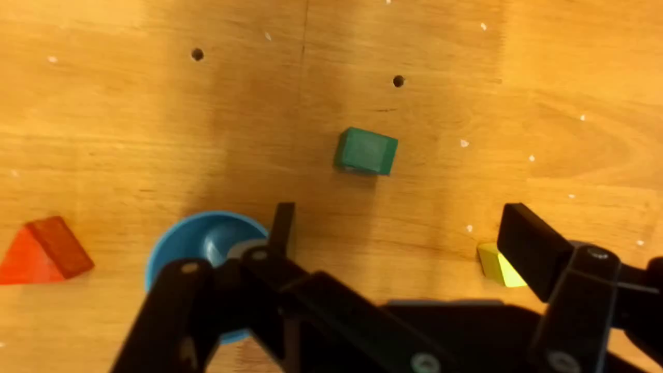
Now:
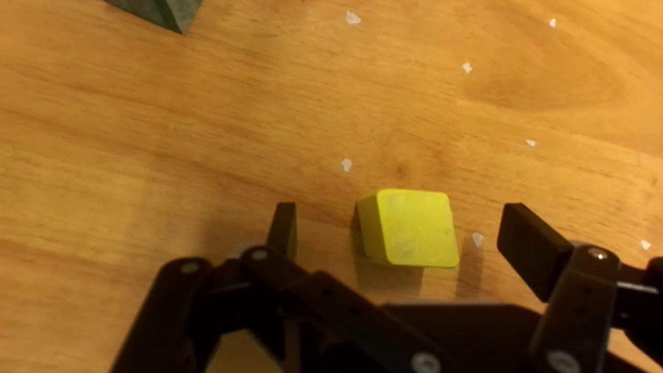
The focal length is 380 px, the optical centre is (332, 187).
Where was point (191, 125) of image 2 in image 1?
[383, 223]
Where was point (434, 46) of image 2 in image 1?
[510, 146]
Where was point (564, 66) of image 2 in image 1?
[590, 142]
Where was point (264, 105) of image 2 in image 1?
[418, 204]
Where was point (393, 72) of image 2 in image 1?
[487, 168]
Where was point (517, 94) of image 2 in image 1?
[561, 167]
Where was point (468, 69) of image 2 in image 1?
[531, 157]
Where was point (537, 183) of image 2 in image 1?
[576, 219]
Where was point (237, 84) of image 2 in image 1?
[402, 195]
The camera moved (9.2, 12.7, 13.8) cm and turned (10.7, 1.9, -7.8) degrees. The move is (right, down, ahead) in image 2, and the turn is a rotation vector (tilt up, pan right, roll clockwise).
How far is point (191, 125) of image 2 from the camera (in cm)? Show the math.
In image 1: (383, 223)
Lens distortion: small
With the camera's turn undone = (383, 223) rotated by (-10.7, -1.9, 7.8) degrees = (361, 302)
Shift in y = 302 - 125 = 177 px
Pixels from centre = 302 - 187 = 115 px
Depth = (focal length * move down - pixels from centre * move ahead) / shift = (380 * 12.7 - 115 * 13.8) / 177 = (4826 - 1587) / 177 = 3239 / 177 = 18.3 cm
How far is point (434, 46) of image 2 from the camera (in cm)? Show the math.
In image 1: (510, 146)
Lens distortion: small
With the camera's turn undone = (510, 146) rotated by (-10.7, -1.9, 7.8) degrees = (494, 240)
Shift in y = 240 - 46 = 194 px
Pixels from centre = 240 - 187 = 53 px
Depth = (focal length * move down - pixels from centre * move ahead) / shift = (380 * 12.7 - 53 * 13.8) / 194 = (4826 - 731.4) / 194 = 4094.6 / 194 = 21.1 cm
